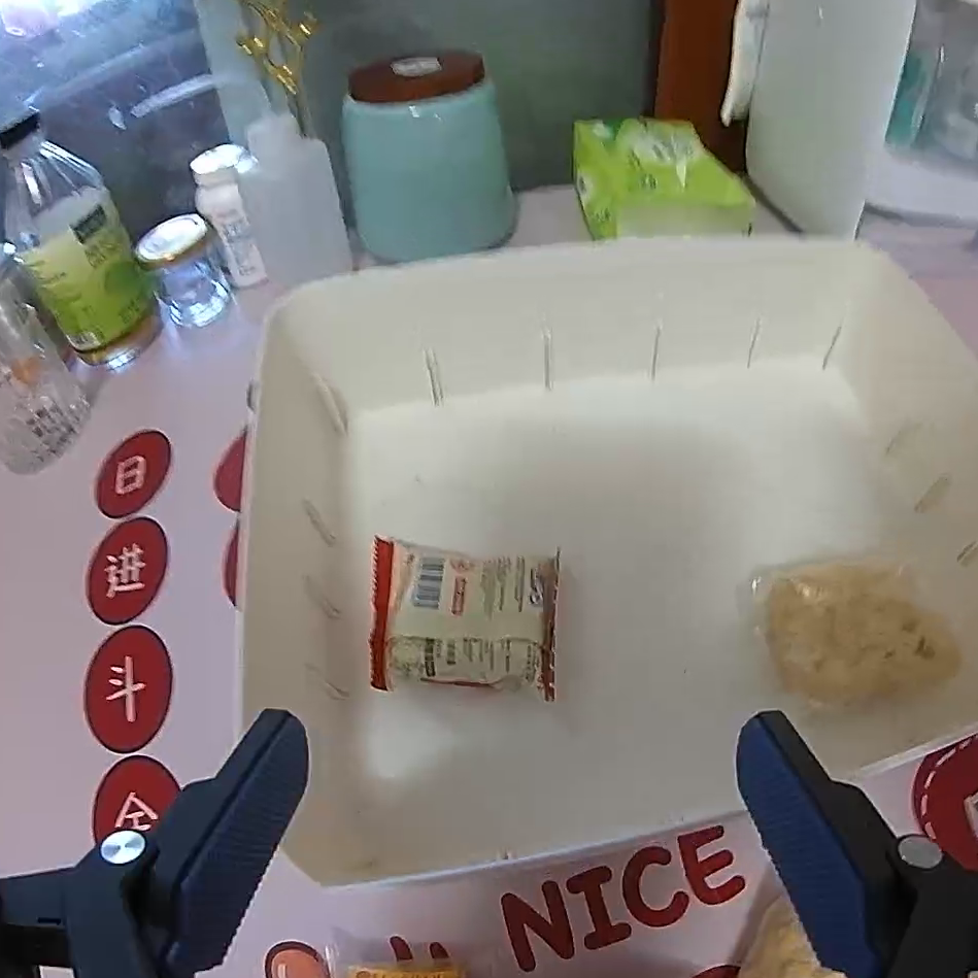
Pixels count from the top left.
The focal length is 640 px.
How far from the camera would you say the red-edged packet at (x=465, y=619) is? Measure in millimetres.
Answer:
253mm
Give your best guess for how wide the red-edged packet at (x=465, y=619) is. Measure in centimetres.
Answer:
7.5cm
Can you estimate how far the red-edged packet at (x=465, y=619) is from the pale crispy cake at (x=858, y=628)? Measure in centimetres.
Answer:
15.9cm
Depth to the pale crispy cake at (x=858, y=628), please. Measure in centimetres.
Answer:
22.6cm
